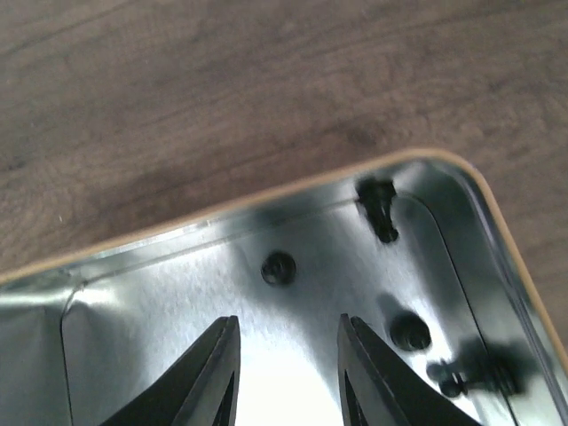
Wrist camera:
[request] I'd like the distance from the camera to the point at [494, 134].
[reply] 16.2 cm.
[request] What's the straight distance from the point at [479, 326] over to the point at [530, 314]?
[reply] 4.5 cm.
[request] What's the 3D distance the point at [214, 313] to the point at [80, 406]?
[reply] 7.6 cm.
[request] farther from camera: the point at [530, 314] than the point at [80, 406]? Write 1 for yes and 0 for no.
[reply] 0
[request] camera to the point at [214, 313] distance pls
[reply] 16.1 cm.
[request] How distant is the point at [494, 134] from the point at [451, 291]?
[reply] 7.7 cm.
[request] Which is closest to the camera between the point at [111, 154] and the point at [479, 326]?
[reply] The point at [479, 326].
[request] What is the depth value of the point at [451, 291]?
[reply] 14.8 cm.
